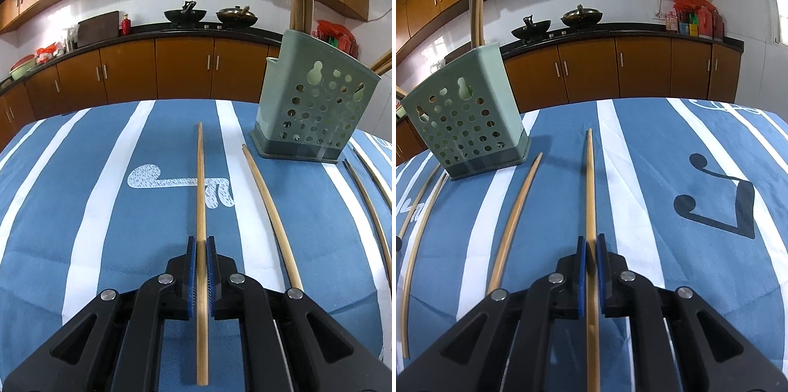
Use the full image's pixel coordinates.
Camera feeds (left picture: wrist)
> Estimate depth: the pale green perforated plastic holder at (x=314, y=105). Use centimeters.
14.4 cm
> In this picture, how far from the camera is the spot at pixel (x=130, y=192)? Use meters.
0.161 m
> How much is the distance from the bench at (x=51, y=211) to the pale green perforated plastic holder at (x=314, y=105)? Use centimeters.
28.1 cm
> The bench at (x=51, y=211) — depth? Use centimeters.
14.3 cm
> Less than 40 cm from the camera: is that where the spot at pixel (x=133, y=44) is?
no
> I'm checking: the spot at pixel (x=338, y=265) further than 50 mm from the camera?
yes
